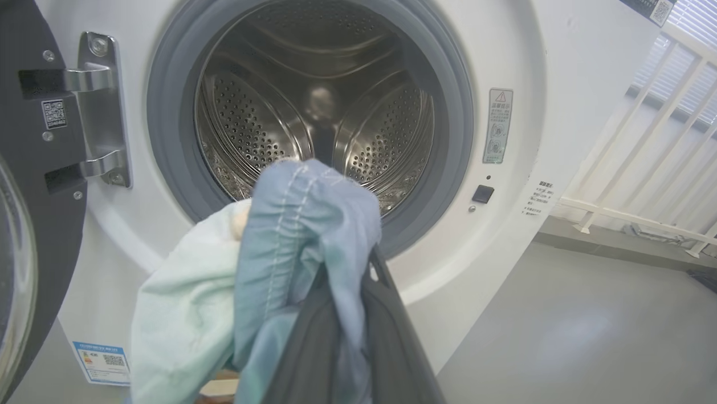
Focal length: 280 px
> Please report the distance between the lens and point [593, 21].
9.2 inches
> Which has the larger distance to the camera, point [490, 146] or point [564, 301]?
point [564, 301]
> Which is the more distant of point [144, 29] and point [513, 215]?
point [513, 215]
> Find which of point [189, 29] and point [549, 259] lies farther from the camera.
point [549, 259]
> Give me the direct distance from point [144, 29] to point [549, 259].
55.9 inches
